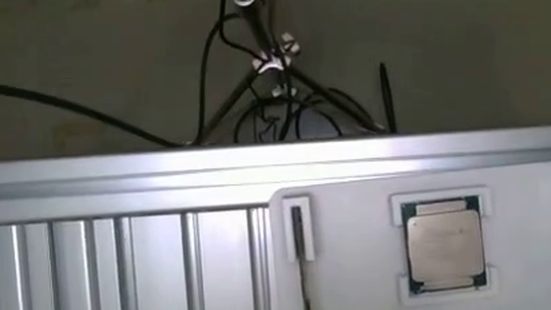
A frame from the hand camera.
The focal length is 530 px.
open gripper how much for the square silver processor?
4.2 cm.
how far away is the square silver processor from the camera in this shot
29.5 cm.
